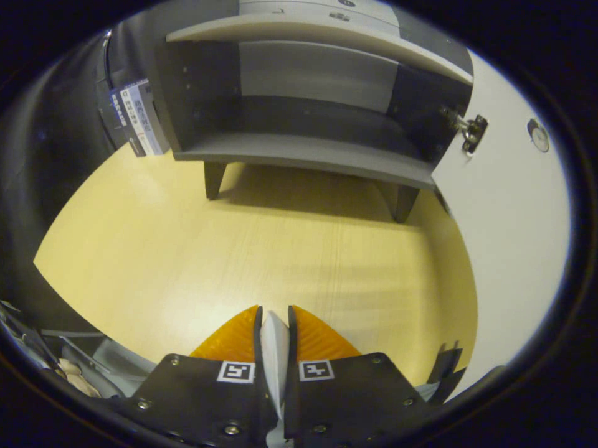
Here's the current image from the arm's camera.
measured depth of the pale wooden table at (222, 249):
27.2 cm
the grey cabinet at (303, 99) → the spot at pixel (252, 232) length:
34.9 cm
Euclidean the pale wooden table at (222, 249)–the small printed box at (140, 118):
42.3 cm
the spot at pixel (215, 203) to the spot at pixel (156, 193) straight line:
14.8 cm
camera range to the small printed box at (140, 118):
30.5 cm
estimated 3D distance, the spot at pixel (136, 325) to the spot at pixel (279, 210):
30.5 cm
